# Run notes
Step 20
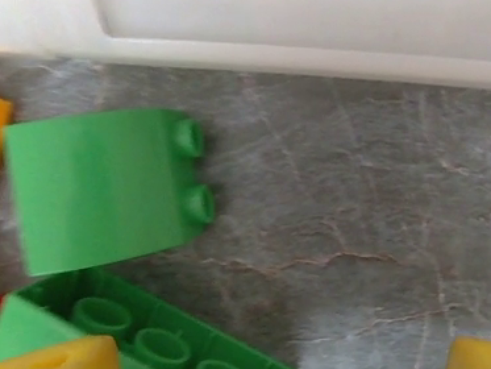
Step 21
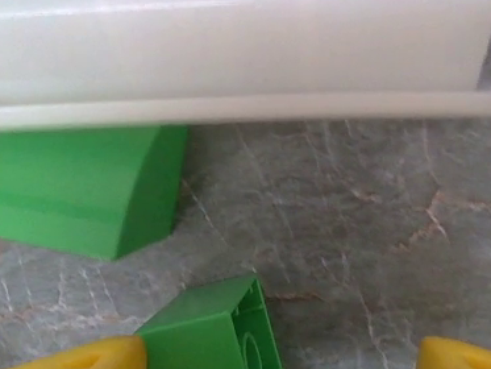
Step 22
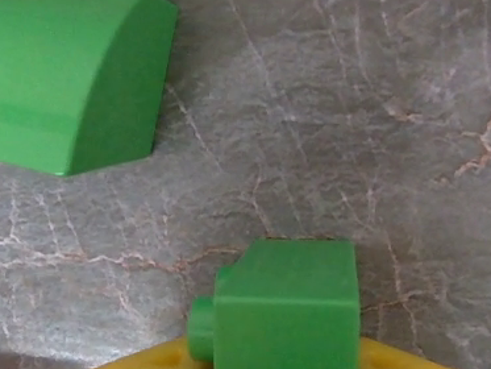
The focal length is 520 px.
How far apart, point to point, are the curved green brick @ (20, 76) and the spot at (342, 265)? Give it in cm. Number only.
5.3
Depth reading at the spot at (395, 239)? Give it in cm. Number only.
9.4
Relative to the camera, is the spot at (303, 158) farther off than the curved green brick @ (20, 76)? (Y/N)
Y
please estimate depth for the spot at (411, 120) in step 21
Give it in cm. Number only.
11.5
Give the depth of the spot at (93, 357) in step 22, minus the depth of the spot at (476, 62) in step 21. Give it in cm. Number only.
2.9
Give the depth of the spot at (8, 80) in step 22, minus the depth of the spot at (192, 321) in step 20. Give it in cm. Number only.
-5.9
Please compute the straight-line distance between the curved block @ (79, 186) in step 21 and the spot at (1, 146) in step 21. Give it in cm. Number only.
1.8
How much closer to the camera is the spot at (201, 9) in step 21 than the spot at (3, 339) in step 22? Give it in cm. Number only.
3.1
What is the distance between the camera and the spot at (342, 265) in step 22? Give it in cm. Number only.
7.9
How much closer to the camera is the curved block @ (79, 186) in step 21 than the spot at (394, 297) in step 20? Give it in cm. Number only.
2.6
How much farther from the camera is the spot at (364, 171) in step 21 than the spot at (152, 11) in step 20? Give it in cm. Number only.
2.6
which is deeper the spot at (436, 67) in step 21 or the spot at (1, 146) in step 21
spot at (1, 146) in step 21
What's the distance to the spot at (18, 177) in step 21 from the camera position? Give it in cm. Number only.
10.1
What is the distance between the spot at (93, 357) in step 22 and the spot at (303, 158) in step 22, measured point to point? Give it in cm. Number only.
5.9
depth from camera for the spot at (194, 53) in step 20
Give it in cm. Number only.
9.5
